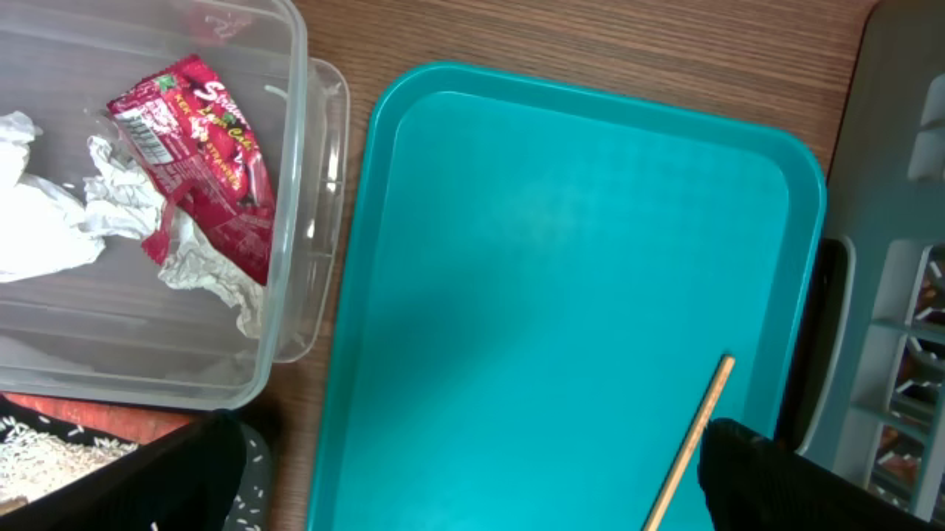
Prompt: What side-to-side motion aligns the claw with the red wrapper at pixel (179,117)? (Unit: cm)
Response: The lateral shift required before the jaws line up with the red wrapper at pixel (179,117) is 16.7 centimetres to the left.

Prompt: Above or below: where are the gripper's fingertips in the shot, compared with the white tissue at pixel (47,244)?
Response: The gripper's fingertips appear below the white tissue at pixel (47,244) in the shot.

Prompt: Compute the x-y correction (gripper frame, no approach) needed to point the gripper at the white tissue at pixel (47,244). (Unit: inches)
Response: Aligning the claw with the white tissue at pixel (47,244) in the end effector's frame takes 9.8 inches to the left and 1.5 inches down.

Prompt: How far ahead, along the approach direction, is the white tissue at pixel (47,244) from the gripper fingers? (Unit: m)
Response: The axial distance from the jaws to the white tissue at pixel (47,244) is 0.184 metres.

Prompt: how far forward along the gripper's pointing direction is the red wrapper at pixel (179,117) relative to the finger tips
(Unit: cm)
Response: The fingertips would draw level with the red wrapper at pixel (179,117) after a forward move of 20.9 centimetres.

